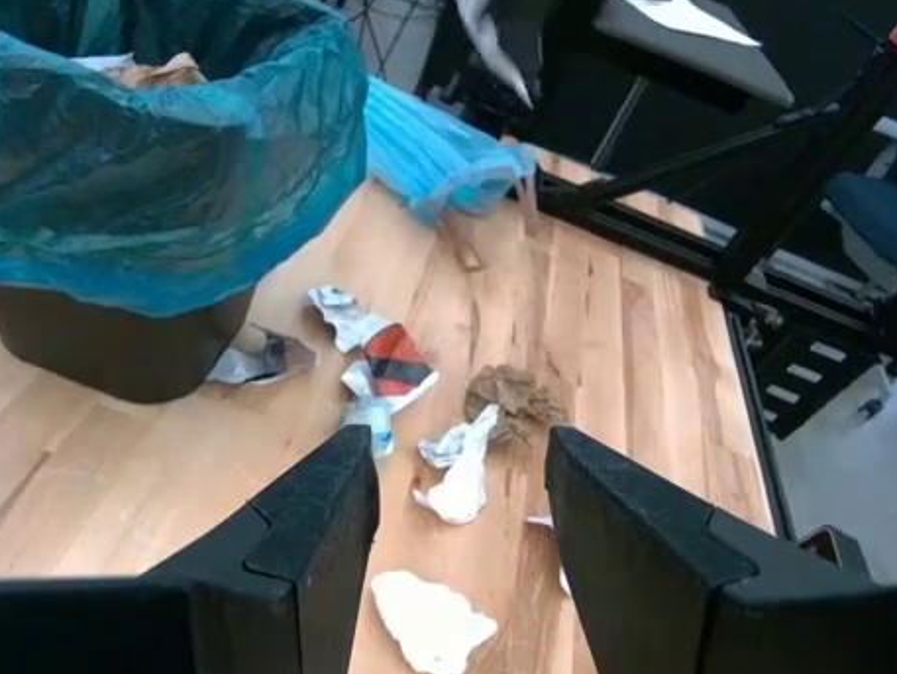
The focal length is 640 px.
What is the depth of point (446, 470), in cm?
47.9
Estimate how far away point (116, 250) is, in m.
0.30
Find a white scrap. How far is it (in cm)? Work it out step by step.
Position in the image: (434, 625)
Edge pixels: (400, 649), (447, 588)
Span in the image = sqrt((447 - 400)^2 + (649 - 588)^2) = 77 px
Real span: about 4.6 cm
Distance from the camera = focal length * real span / span in the image = 640 * 4.6 / 77 = 38.2 cm
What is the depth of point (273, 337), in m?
0.49
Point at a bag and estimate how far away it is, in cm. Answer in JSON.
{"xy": [77, 185], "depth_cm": 27.8}
